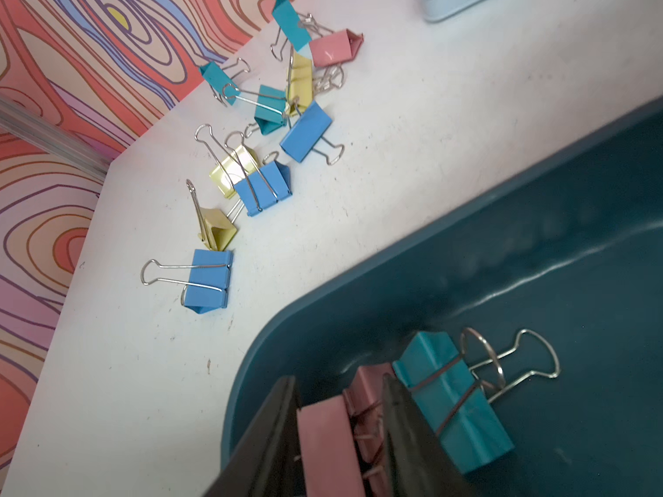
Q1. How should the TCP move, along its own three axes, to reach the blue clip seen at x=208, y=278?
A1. It's 11.4 cm left, 6.6 cm down and 15.4 cm forward in the gripper's frame.

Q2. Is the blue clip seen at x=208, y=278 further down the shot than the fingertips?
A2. No.

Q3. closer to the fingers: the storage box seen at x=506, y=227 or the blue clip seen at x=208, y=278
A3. The storage box, it's closer.

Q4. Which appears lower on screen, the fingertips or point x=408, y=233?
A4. In the shot, the fingertips appear lower than point x=408, y=233.

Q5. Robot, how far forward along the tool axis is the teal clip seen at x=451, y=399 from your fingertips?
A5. 1.8 cm from the fingertips.

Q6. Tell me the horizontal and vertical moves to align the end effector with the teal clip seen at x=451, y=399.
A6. It needs 4.9 cm right and 2.8 cm down.

